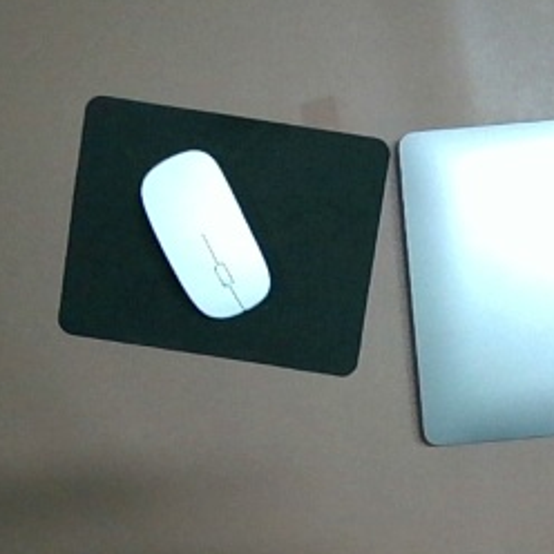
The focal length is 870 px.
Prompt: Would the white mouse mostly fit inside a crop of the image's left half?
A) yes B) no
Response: A) yes

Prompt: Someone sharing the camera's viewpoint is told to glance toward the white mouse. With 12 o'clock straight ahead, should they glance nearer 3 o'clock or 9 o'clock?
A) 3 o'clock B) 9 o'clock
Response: B) 9 o'clock

